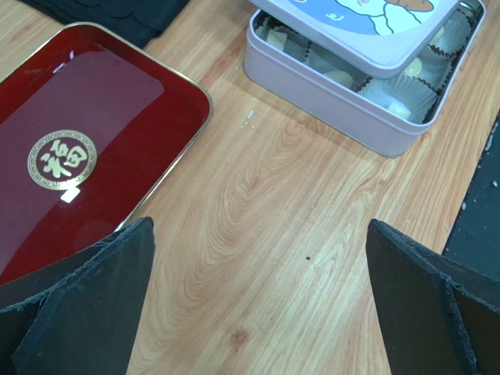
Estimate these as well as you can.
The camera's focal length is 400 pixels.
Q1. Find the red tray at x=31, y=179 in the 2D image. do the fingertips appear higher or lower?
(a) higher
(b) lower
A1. (b) lower

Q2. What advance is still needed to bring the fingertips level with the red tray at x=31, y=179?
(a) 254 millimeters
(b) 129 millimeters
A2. (b) 129 millimeters

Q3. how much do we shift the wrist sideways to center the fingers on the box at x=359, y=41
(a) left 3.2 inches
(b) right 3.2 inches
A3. (b) right 3.2 inches

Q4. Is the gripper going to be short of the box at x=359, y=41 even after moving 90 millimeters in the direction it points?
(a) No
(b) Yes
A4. (b) Yes

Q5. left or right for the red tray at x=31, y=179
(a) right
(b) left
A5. (b) left

